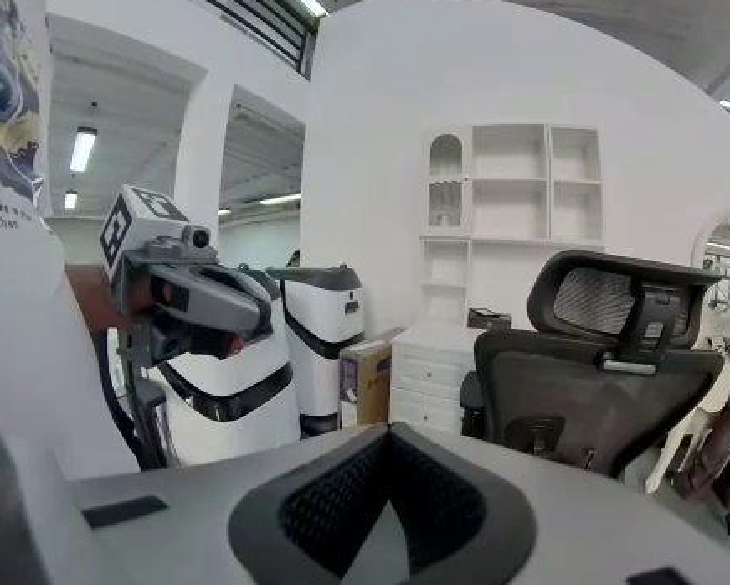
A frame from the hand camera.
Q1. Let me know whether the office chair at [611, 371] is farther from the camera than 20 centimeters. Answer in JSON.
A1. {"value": true}

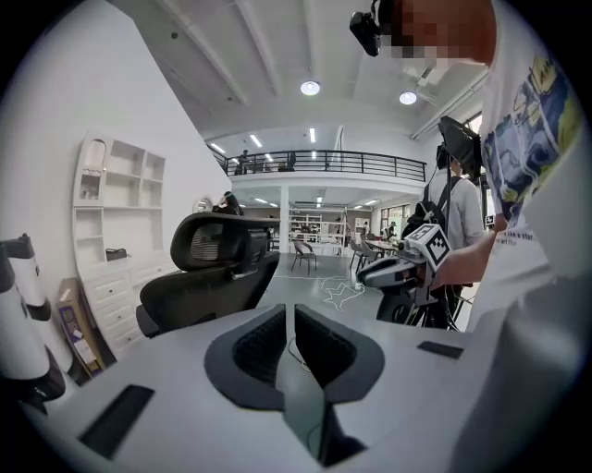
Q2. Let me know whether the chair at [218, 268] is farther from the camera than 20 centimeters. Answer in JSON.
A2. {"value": true}

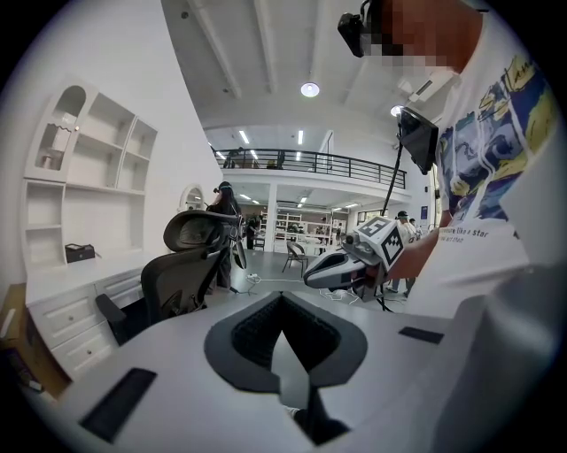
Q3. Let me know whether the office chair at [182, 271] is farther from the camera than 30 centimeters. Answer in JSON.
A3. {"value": true}

